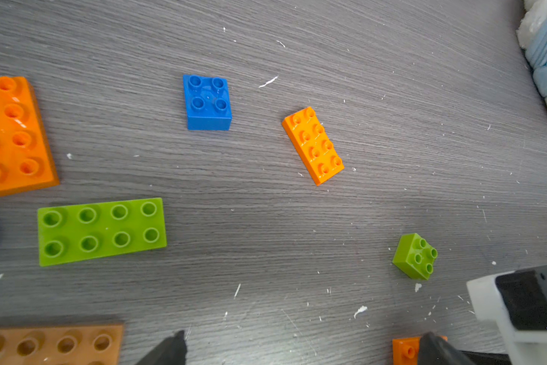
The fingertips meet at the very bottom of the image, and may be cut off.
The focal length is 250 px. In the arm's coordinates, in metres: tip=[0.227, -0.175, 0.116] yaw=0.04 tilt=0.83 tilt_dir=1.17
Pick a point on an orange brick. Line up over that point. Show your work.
Orange brick: pixel (305, 130)
Going straight down, the gripper lands at: (239, 318)
Gap right in the picture ≈ 0.048 m
Gap up in the picture ≈ 0.148 m
Picture right, in the arm's axes = (cos(yaw), sin(yaw)) = (cos(0.04), sin(0.04)) = (0.999, 0.040)
Picture up, in the arm's axes = (-sin(yaw), cos(yaw)) = (-0.040, 0.999)
Move = gap right · picture right + gap up · picture up = 0.048 · (0.999, 0.040) + 0.148 · (-0.040, 0.999) = (0.042, 0.150) m
New position = tip + move = (0.227, -0.175) + (0.042, 0.150) = (0.269, -0.025) m
Length of the move = √(0.042² + 0.150²) = 0.156 m
Lined up to begin with (within 0.02 m)? 0.156 ≥ 0.02, so no
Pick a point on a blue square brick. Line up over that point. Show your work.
Blue square brick: pixel (205, 91)
Going straight down, the gripper lands at: (239, 318)
Gap right in the picture ≈ -0.039 m
Gap up in the picture ≈ 0.153 m
Picture right, in the arm's axes = (cos(yaw), sin(yaw)) = (cos(0.04), sin(0.04)) = (0.999, 0.040)
Picture up, in the arm's axes = (-sin(yaw), cos(yaw)) = (-0.040, 0.999)
Move = gap right · picture right + gap up · picture up = -0.039 · (0.999, 0.040) + 0.153 · (-0.040, 0.999) = (-0.045, 0.151) m
New position = tip + move = (0.227, -0.175) + (-0.045, 0.151) = (0.182, -0.024) m
Length of the move = √((-0.045)² + 0.151²) = 0.158 m
Lined up to begin with (within 0.02 m)? 0.158 ≥ 0.02, so no
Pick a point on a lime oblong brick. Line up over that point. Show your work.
Lime oblong brick: pixel (104, 229)
Going straight down, the gripper lands at: (239, 318)
Gap right in the picture ≈ -0.088 m
Gap up in the picture ≈ 0.054 m
Picture right, in the arm's axes = (cos(yaw), sin(yaw)) = (cos(0.04), sin(0.04)) = (0.999, 0.040)
Picture up, in the arm's axes = (-sin(yaw), cos(yaw)) = (-0.040, 0.999)
Move = gap right · picture right + gap up · picture up = -0.088 · (0.999, 0.040) + 0.054 · (-0.040, 0.999) = (-0.090, 0.050) m
New position = tip + move = (0.227, -0.175) + (-0.090, 0.050) = (0.137, -0.125) m
Length of the move = √((-0.090)² + 0.050²) = 0.103 m
Lined up to begin with (within 0.02 m)? 0.103 ≥ 0.02, so no
